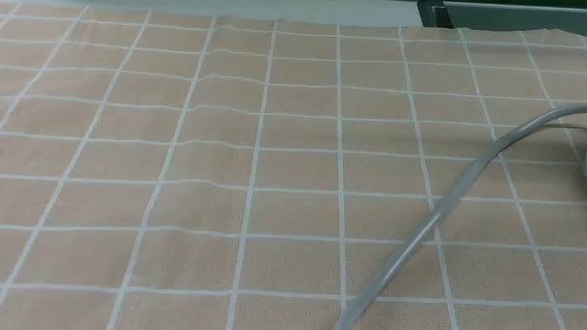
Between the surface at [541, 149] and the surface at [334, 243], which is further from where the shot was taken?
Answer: the surface at [541, 149]
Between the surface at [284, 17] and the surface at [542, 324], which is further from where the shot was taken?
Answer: the surface at [284, 17]
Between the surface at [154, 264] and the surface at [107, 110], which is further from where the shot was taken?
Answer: the surface at [107, 110]
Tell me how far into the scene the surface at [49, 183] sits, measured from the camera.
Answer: roughly 38.9 centimeters
